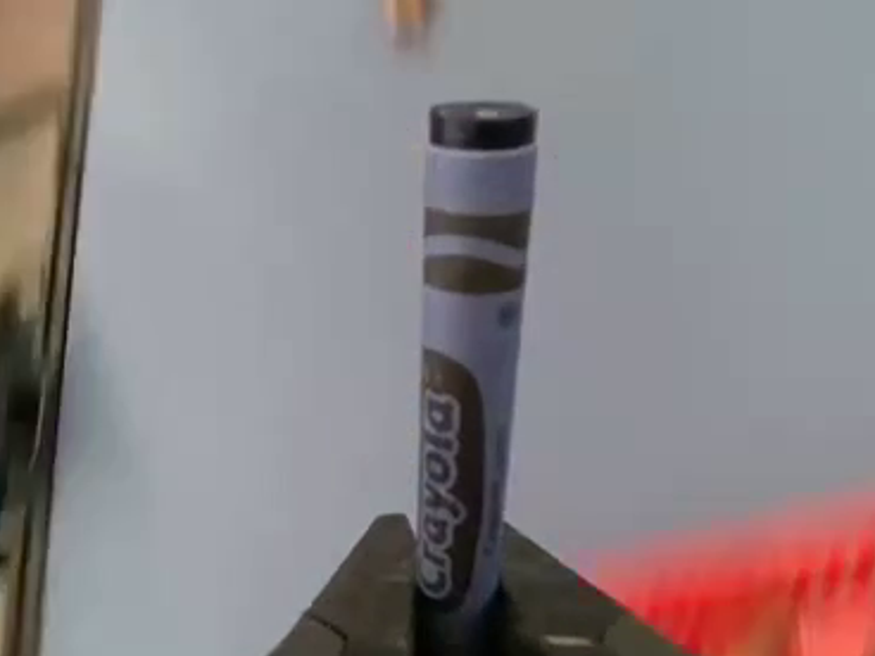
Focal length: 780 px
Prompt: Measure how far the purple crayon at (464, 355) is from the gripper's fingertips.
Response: Around 4.6 cm, I'd say.

